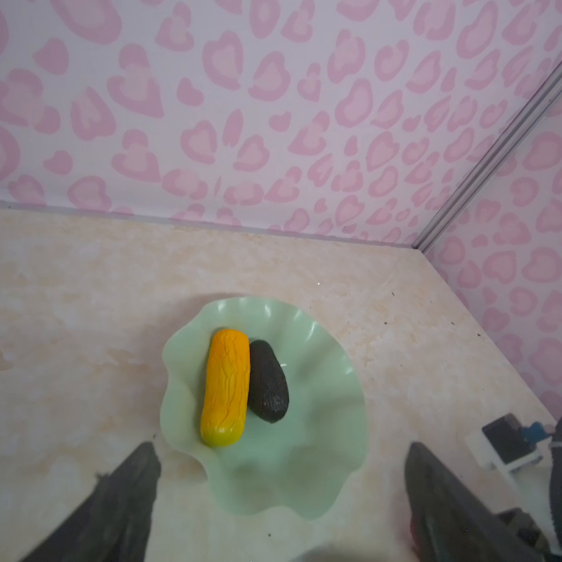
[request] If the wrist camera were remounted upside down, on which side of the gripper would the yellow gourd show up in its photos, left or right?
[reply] Right.
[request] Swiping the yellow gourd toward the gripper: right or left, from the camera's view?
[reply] Right.
